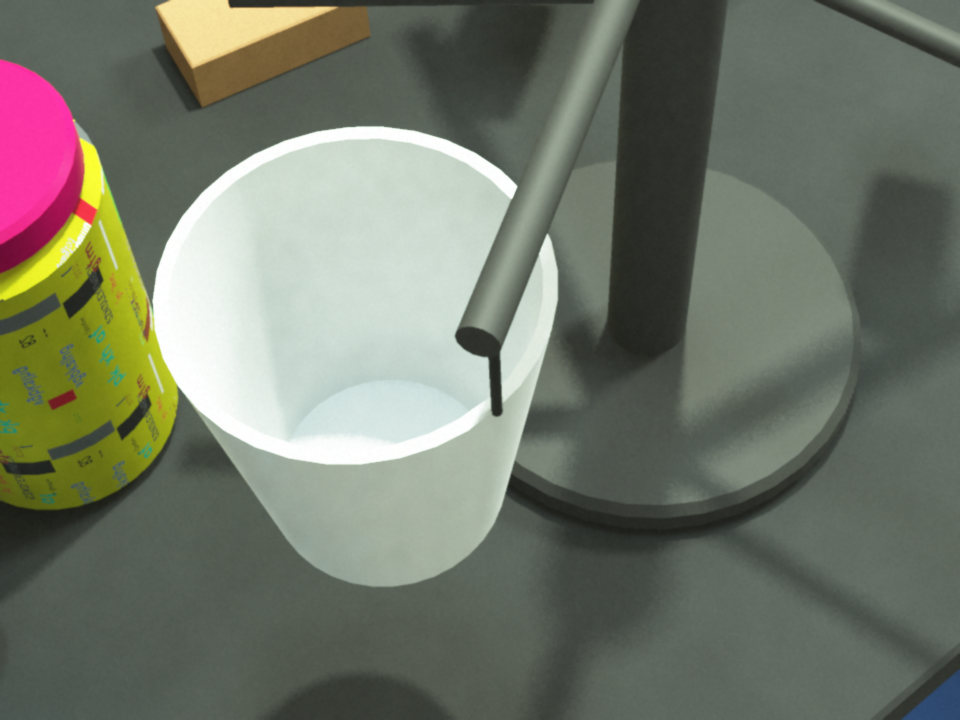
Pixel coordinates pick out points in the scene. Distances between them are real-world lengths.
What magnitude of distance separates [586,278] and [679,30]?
15.9 cm

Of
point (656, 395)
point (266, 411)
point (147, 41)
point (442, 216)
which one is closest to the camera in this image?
point (442, 216)

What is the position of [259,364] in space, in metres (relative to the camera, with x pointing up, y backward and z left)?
(-0.001, -0.412, 0.053)

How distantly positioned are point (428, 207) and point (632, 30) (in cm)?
8.7

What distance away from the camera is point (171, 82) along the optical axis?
65.2 centimetres

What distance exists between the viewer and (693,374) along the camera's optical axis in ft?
1.84

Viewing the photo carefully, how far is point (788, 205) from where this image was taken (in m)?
0.61

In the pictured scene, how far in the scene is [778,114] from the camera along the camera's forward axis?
63.5cm

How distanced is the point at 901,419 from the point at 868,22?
0.651 ft

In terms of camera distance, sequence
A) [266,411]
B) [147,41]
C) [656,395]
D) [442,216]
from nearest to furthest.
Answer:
1. [442,216]
2. [266,411]
3. [656,395]
4. [147,41]

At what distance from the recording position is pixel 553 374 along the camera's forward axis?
563 mm

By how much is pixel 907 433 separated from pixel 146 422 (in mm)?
245

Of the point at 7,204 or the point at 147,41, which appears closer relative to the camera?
the point at 7,204

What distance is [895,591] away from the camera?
53.5 cm

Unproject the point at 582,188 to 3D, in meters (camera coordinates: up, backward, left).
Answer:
(0.060, -0.602, -0.036)

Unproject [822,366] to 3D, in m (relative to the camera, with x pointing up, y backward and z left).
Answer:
(-0.002, -0.562, -0.111)

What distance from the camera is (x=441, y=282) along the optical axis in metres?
0.41

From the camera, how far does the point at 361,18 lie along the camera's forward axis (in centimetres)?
65.0

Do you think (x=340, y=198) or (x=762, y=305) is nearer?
(x=340, y=198)

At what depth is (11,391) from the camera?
490mm

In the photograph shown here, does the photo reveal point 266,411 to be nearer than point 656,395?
Yes

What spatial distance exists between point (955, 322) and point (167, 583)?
0.905 feet

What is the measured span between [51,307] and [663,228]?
176 millimetres
